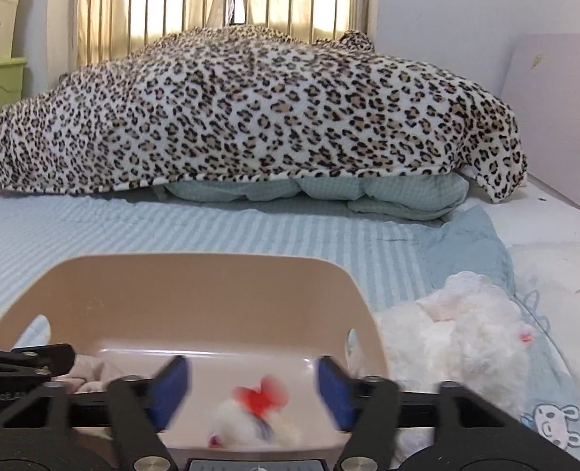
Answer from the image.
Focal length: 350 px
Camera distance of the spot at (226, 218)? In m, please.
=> 0.701 metres
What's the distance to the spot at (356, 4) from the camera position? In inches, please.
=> 52.7 inches
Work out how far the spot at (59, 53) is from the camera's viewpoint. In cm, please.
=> 127.5 centimetres
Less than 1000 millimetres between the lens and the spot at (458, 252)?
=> yes
